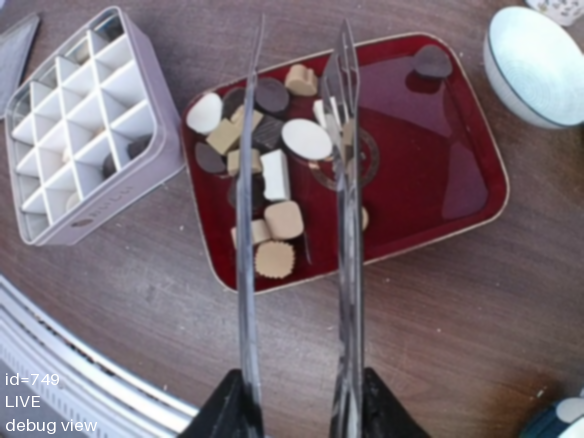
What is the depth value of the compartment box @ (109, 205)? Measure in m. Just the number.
0.236
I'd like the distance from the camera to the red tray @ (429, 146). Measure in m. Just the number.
0.230
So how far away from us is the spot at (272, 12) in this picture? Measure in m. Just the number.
0.256
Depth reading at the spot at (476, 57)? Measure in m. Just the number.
0.231
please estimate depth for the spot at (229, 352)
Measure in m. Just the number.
0.238
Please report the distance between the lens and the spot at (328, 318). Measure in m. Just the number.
0.232
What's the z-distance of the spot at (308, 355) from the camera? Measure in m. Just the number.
0.231
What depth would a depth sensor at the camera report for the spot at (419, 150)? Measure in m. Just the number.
0.230
